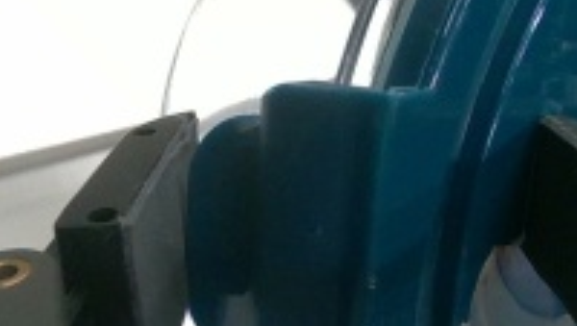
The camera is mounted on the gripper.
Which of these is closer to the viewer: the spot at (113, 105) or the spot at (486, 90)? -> spot at (486, 90)
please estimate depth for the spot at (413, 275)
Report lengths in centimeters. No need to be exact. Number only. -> 9
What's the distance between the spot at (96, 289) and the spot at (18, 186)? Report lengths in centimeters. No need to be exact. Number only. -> 35
